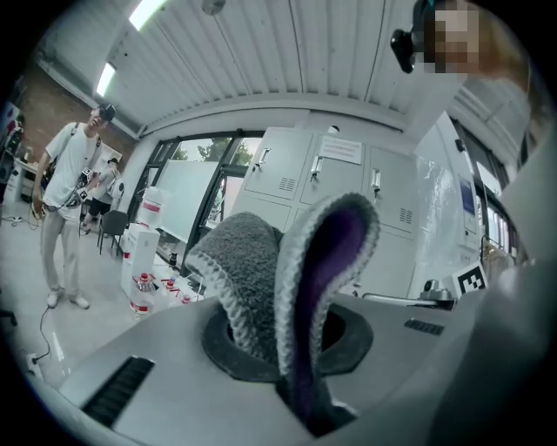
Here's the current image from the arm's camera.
Comparing pixel 374,132 with the lockers @ 296,179, the nearer to the camera is the lockers @ 296,179.
Comparing pixel 285,200 with pixel 370,135, the nearer to the camera is pixel 285,200.
Comparing pixel 191,246 with pixel 177,120, the nearer to the camera is pixel 191,246.
